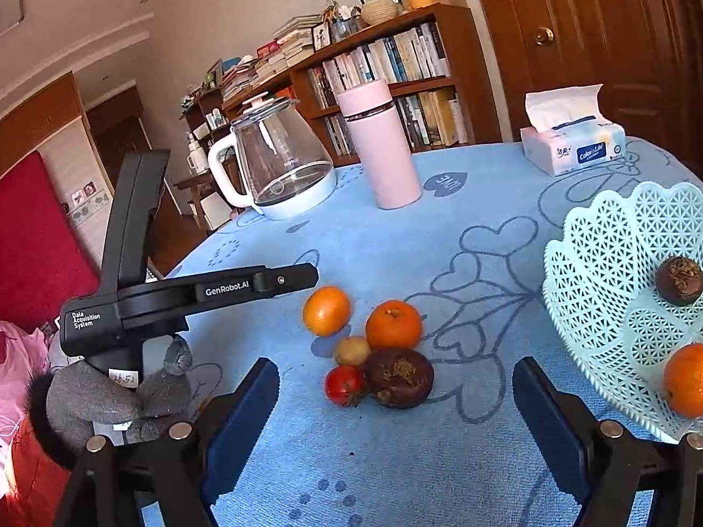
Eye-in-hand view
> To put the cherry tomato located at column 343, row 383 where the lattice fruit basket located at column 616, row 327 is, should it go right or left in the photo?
Right.
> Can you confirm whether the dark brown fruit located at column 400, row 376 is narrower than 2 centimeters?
No.
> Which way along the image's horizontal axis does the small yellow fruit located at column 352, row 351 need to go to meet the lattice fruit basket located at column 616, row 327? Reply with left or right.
Right.
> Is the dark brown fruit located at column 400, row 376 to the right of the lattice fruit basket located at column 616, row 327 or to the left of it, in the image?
Left.
